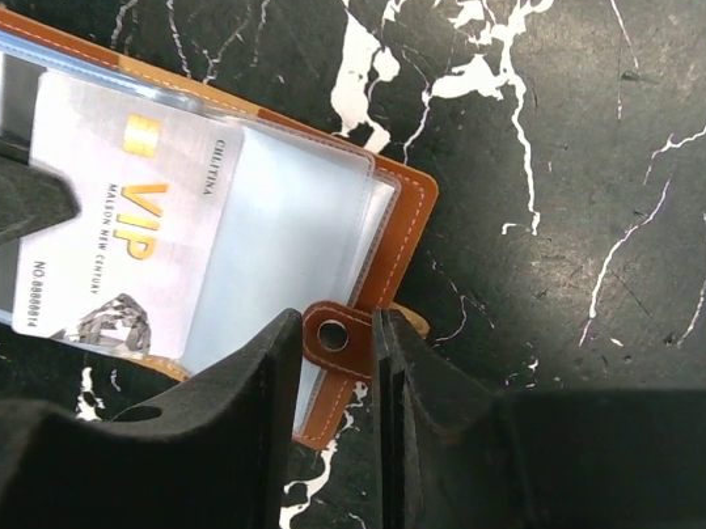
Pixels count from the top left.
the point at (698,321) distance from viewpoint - 5.8 inches
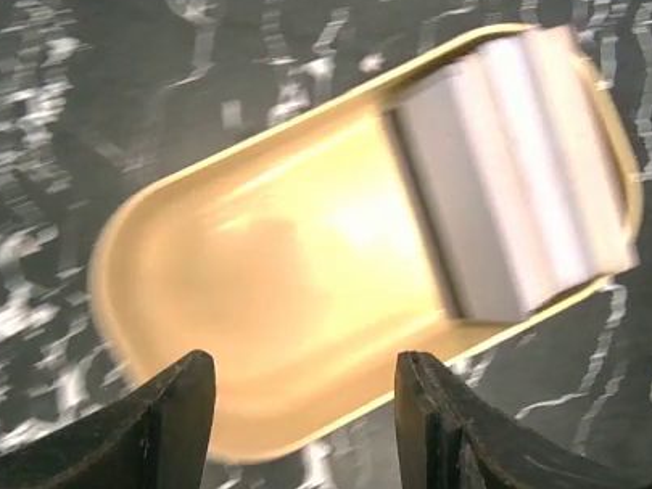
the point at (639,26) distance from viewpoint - 10.7 inches
